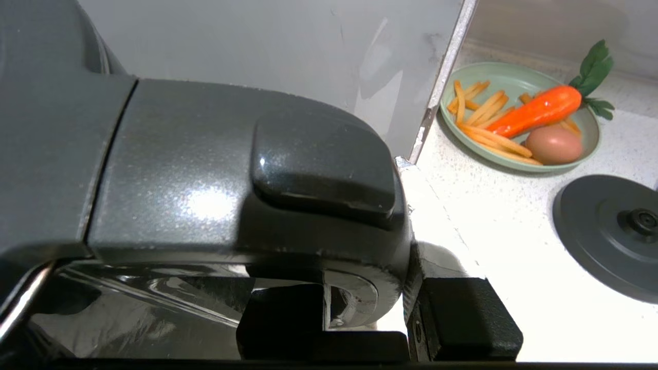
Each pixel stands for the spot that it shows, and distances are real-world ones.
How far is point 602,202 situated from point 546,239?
0.248 feet

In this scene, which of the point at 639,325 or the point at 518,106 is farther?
the point at 518,106

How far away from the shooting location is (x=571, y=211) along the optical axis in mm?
347

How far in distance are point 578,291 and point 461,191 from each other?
0.142 meters

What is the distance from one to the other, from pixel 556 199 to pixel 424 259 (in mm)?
364

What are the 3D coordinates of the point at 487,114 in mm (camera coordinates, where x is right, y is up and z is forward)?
(200, 98, 423)

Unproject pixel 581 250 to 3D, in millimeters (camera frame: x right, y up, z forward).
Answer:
(246, -57, 323)

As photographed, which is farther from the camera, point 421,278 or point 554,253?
point 554,253

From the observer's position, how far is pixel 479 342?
0.212 feet

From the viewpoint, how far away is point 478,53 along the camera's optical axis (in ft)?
1.609

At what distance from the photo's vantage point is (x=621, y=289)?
30.9cm

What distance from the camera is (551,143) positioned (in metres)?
0.377

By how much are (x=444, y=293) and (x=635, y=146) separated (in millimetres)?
518

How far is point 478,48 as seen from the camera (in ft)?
1.593

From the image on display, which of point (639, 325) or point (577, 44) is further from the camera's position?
point (577, 44)

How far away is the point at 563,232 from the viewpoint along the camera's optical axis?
33.9 cm

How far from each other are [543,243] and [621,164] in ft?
0.594

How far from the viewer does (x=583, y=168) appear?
0.401 metres

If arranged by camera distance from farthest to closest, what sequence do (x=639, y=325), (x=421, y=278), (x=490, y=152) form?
1. (x=490, y=152)
2. (x=639, y=325)
3. (x=421, y=278)

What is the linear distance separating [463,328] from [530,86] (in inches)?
20.25

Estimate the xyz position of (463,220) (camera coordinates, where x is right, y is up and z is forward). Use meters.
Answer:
(0.141, -0.031, 0.352)

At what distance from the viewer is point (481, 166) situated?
0.399 m

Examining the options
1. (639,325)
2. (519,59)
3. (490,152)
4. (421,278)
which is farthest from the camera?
(519,59)
